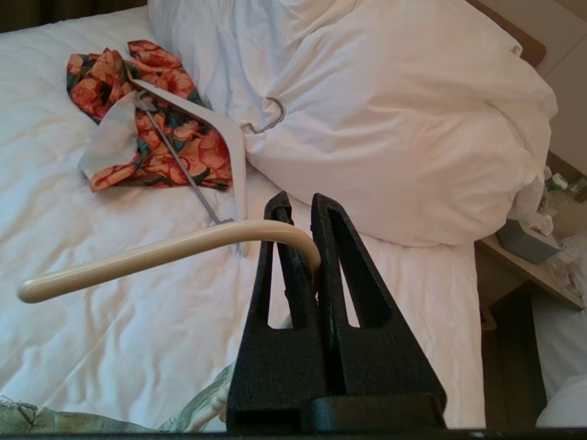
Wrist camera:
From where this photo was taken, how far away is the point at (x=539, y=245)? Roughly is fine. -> 131cm
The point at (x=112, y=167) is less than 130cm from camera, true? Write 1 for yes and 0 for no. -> 1
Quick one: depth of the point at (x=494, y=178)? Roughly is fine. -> 88cm
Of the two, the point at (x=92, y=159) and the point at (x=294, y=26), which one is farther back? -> The point at (x=294, y=26)
